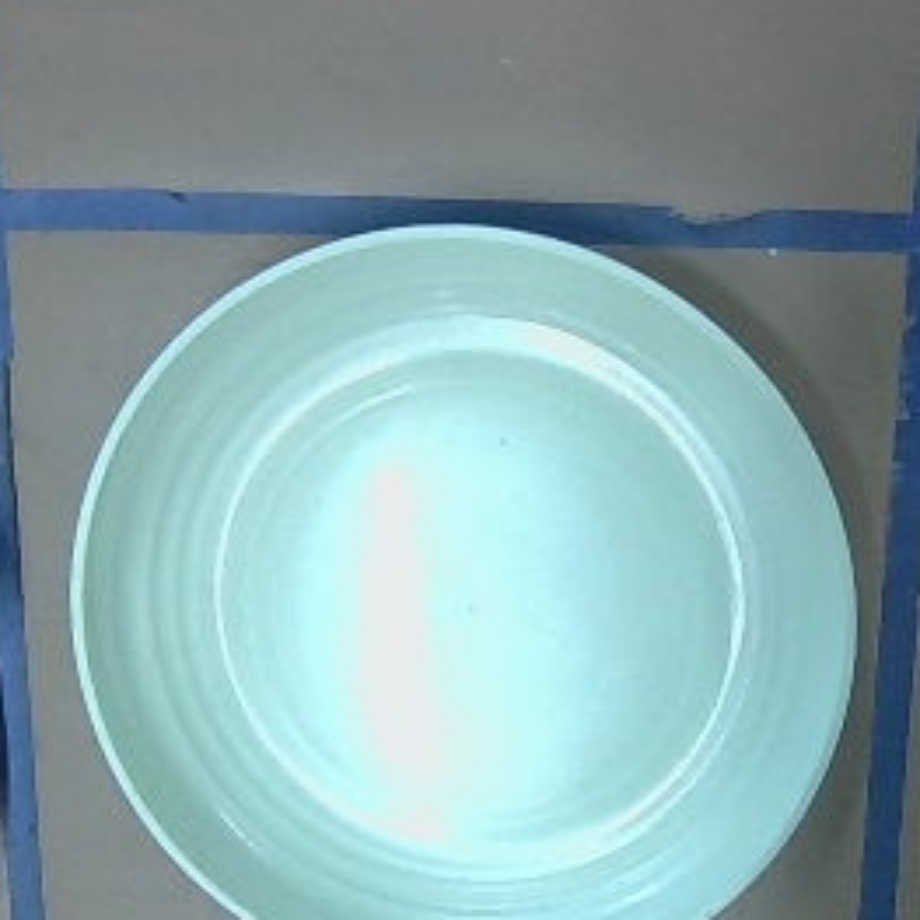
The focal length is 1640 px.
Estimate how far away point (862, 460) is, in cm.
41.7
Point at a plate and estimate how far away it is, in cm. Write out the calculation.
Location: (463, 578)
Endpoints: (71, 610), (855, 610)
Span in the image = 855 - 71 = 784 px
Real span ≈ 19.7 cm
Distance from the camera = focal length × real span / span in the image = 1640 × 19.7 / 784 = 41.2 cm
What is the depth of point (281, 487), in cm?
41.9
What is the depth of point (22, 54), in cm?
40.5
